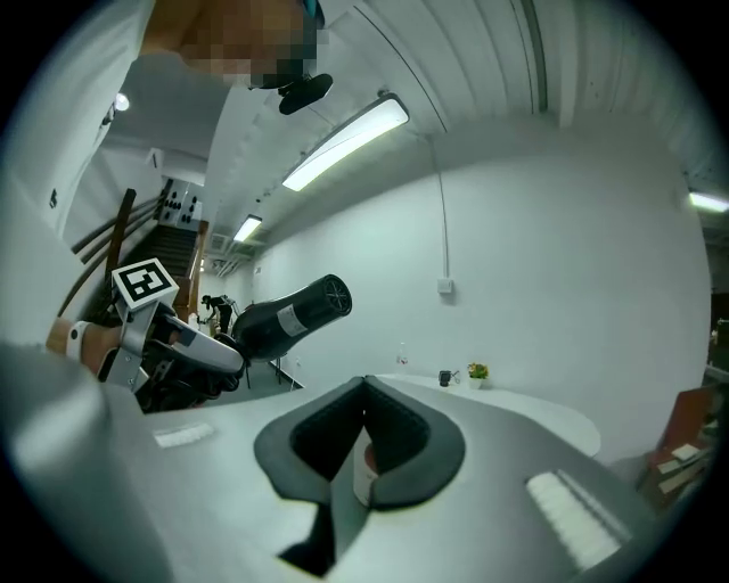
Where in the image do you see the dryer, and how far from the camera (in cm)?
x=289, y=317, 15.4 cm
